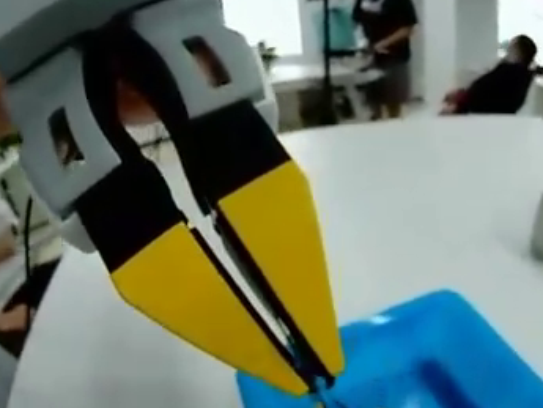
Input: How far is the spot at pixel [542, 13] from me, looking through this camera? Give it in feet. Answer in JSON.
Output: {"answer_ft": 10.6}
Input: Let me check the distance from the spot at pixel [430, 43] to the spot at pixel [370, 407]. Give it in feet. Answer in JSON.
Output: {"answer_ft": 13.3}
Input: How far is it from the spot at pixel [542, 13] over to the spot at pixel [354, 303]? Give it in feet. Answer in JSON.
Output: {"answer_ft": 19.0}
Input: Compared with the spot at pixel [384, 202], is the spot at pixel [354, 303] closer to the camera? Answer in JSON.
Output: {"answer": true}
